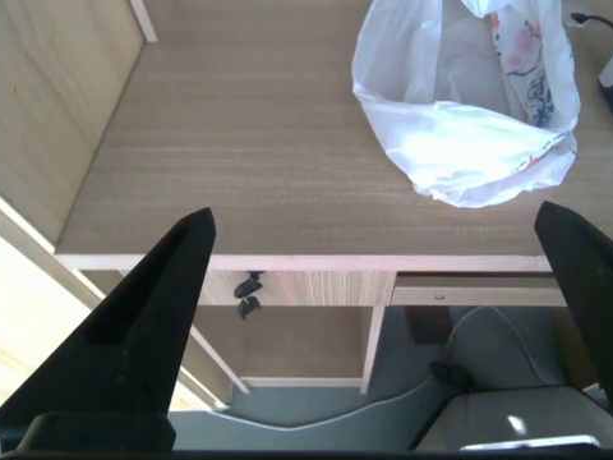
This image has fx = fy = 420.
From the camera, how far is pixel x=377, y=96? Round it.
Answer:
43 cm.
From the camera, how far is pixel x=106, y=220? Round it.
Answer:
41 cm.
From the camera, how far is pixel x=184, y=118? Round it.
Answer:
49 cm.
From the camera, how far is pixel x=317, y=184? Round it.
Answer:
42 cm.
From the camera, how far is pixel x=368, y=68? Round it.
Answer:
46 cm.
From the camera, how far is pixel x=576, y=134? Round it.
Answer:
45 cm.
